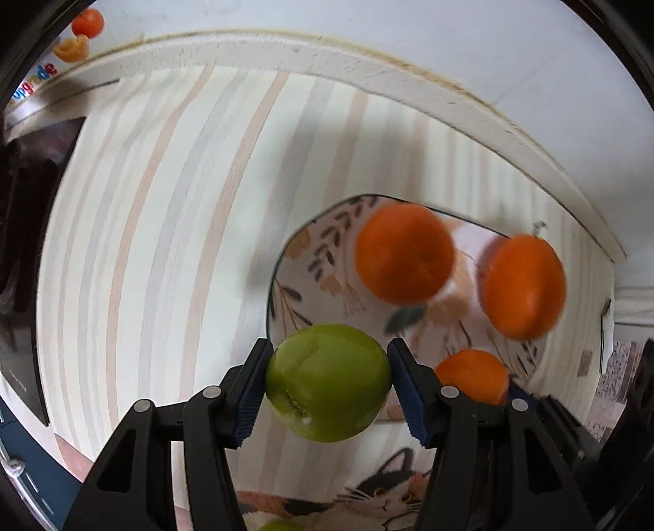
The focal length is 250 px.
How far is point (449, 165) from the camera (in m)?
0.207
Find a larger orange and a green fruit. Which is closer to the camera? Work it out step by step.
Larger orange: pixel (405, 248), depth ≈ 13.3 cm
Green fruit: pixel (328, 377), depth ≈ 8.9 cm
Compare the depths: 8.9 < 13.3
Closer to the camera: green fruit
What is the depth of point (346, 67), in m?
0.168
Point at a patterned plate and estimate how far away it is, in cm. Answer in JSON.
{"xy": [316, 284], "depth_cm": 17.3}
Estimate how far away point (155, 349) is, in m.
0.163
